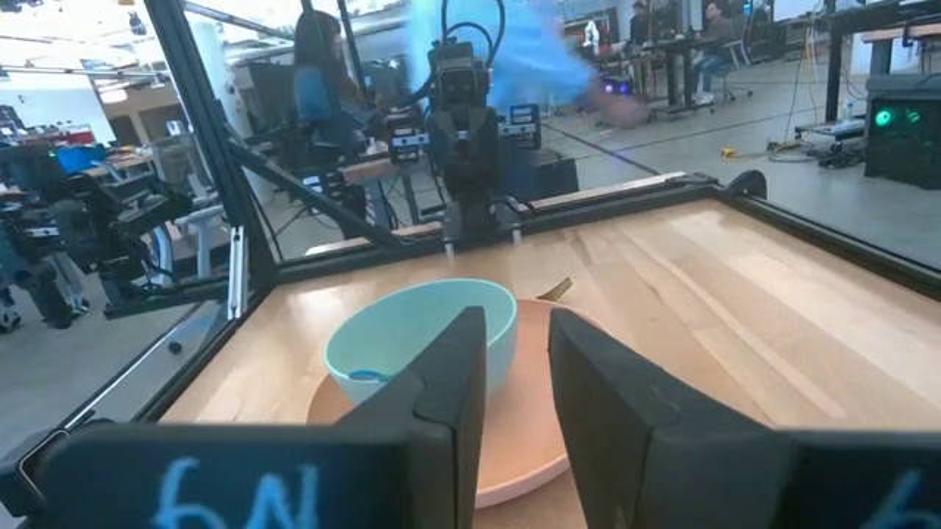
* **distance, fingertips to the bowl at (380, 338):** 30.3 cm.
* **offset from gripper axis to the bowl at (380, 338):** 8.6 cm to the left and 14.0 cm down.
